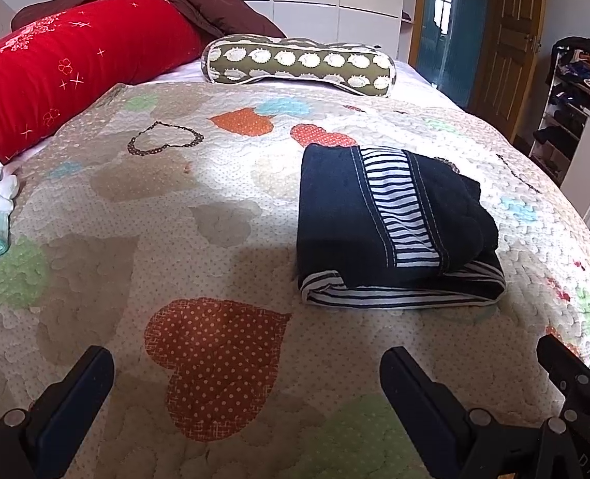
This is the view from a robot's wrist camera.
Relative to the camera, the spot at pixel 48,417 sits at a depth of 2 in.
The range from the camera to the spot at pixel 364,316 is 8 in.
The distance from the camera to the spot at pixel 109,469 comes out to 4 in.
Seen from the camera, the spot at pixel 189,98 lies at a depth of 20 in.
